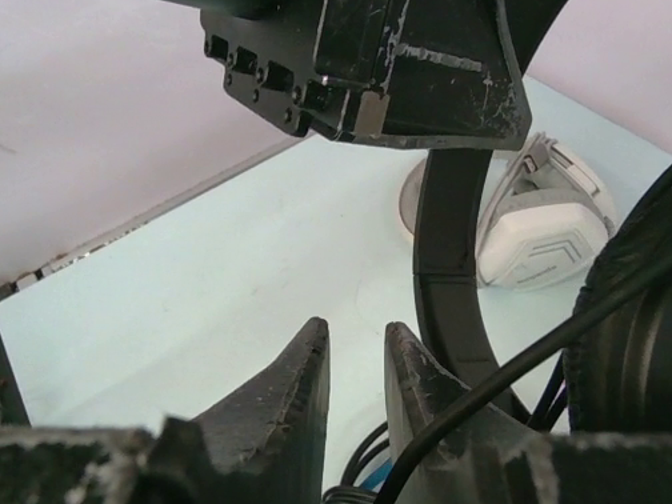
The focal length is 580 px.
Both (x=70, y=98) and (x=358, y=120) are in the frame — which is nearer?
(x=358, y=120)

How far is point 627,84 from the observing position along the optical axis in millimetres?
649

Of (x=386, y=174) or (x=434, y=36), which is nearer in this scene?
(x=434, y=36)

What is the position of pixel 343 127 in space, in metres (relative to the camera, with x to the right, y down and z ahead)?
(0.002, -0.026, 0.120)

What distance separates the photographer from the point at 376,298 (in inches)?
22.06

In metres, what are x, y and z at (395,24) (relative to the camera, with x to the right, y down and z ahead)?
(0.013, -0.049, 0.124)

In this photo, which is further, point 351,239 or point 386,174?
point 386,174

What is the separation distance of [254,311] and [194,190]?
242 mm

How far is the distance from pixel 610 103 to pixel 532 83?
0.11m

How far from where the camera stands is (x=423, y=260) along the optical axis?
187 millimetres

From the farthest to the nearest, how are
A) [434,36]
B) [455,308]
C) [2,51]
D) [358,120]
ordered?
[2,51]
[455,308]
[434,36]
[358,120]

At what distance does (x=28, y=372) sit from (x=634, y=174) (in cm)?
66.1

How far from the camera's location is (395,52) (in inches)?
5.10

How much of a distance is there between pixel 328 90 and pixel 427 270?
0.08 meters

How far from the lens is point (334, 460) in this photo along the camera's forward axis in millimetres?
461

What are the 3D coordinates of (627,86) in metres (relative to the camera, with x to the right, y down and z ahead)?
(0.335, -0.191, 0.649)

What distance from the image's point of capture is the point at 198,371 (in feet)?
1.75

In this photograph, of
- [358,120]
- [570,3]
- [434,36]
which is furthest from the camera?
[570,3]

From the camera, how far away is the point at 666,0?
565 millimetres

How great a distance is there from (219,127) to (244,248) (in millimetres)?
206

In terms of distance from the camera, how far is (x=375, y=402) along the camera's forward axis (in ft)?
1.61

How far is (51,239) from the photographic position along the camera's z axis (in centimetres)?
70.9

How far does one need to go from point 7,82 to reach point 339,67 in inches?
22.91
